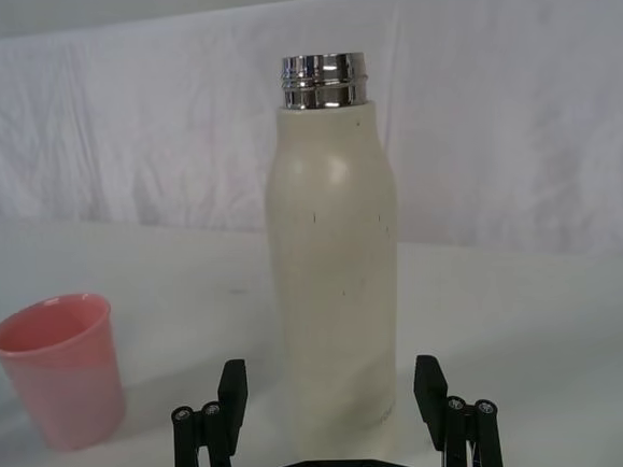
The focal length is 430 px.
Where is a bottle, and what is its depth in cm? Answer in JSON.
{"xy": [330, 200], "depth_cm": 17.6}
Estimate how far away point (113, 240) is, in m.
0.643
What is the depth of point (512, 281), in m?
0.448
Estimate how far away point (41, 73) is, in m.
0.721
